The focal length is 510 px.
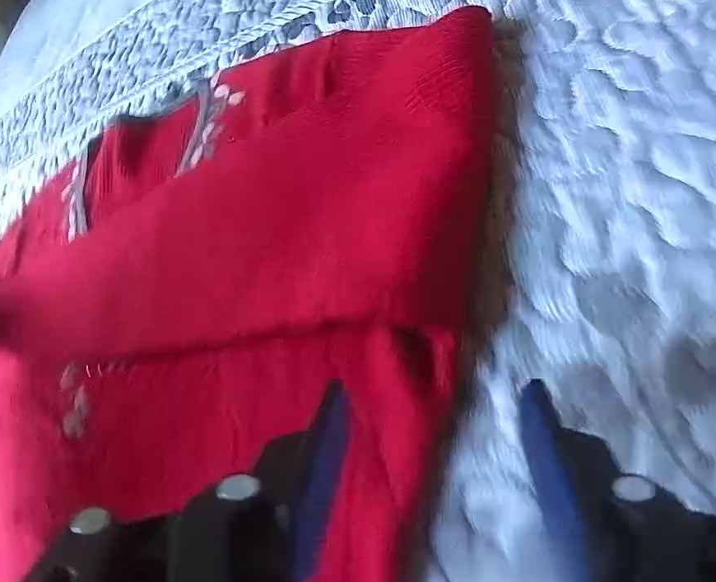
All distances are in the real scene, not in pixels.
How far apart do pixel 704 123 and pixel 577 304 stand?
8.0 cm

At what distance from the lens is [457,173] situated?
0.576 feet

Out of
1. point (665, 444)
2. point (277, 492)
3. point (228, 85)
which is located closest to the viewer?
point (277, 492)

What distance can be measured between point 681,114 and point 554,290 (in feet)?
0.263

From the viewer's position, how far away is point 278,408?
19.3 cm

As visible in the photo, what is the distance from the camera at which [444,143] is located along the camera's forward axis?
18.3 cm

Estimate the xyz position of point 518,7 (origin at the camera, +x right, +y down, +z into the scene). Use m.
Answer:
(0.072, -0.134, 0.203)

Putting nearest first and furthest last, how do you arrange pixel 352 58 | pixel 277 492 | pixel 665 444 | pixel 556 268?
pixel 277 492 < pixel 665 444 < pixel 556 268 < pixel 352 58

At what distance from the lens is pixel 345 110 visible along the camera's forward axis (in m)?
0.226

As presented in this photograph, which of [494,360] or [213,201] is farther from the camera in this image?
[213,201]

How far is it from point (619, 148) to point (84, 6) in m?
0.769

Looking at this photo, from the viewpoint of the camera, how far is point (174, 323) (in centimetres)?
24.0

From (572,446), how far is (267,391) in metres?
0.136

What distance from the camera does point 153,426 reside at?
0.230 meters

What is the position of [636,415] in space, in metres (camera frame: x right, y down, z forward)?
(0.078, 0.037, 0.125)

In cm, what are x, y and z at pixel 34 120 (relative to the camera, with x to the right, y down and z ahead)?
(-40.6, -19.9, 50.3)

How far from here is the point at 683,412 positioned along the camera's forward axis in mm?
117

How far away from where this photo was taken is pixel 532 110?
18.1 centimetres

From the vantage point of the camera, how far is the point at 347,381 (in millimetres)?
182

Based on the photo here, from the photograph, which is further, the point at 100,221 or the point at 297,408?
the point at 100,221

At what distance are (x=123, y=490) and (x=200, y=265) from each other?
12.3 centimetres

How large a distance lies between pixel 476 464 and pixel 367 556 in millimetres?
49

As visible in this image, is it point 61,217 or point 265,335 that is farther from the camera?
point 61,217
